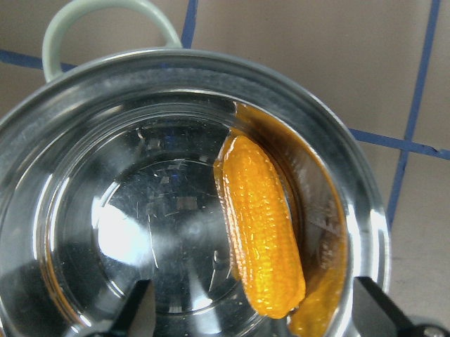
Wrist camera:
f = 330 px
In real life, the corn near (264, 255) is about 5 inches long.
In this image, the depth of the corn near (264, 255) is roughly 9 inches.
